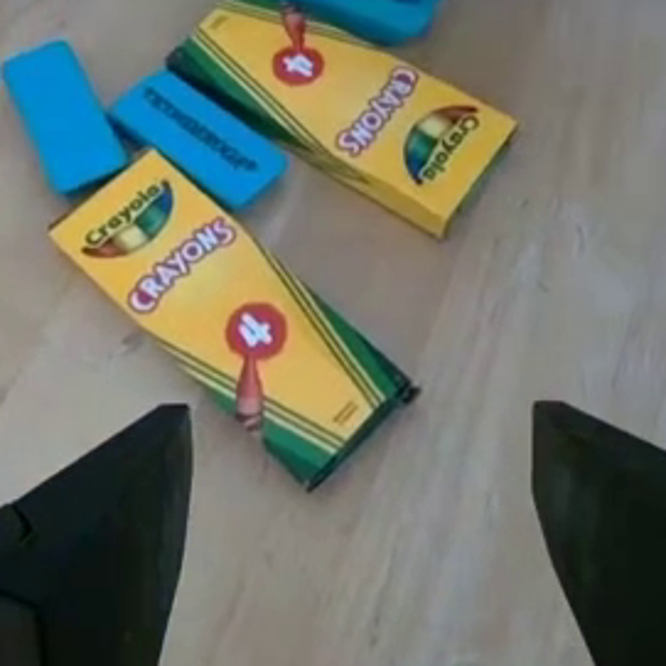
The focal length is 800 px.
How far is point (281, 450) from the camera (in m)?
0.181
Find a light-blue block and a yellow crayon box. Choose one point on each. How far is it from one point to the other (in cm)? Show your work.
Light-blue block: pixel (74, 138), depth: about 22.3 cm
Yellow crayon box: pixel (293, 372), depth: about 18.7 cm
Gap across the image: about 8.7 cm
Depth gap = 22.3 - 18.7 = 3.6 cm
Straight-line distance = sqrt(gap across the image^2 + depth gap^2) = sqrt(8.7^2 + 3.6^2) = 9.4 cm
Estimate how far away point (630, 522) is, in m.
0.081
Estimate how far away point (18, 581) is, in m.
0.061
